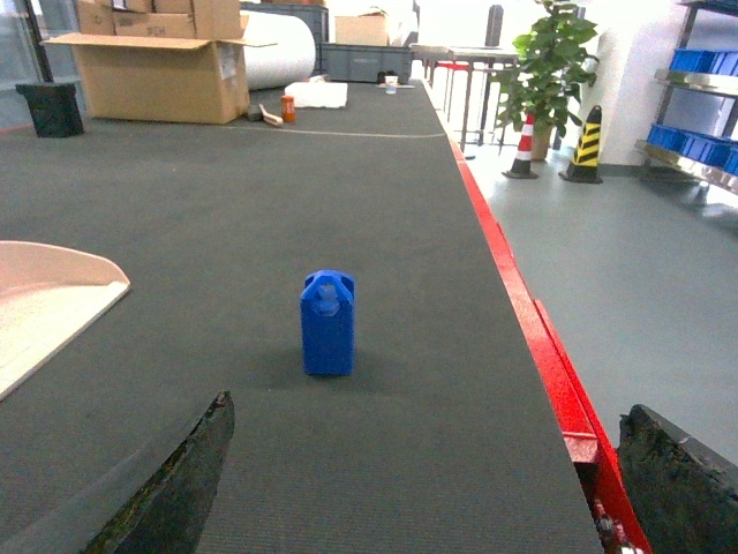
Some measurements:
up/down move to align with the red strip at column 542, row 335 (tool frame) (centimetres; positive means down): 22.5
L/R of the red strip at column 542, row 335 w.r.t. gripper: right
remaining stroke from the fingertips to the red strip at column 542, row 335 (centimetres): 32.9
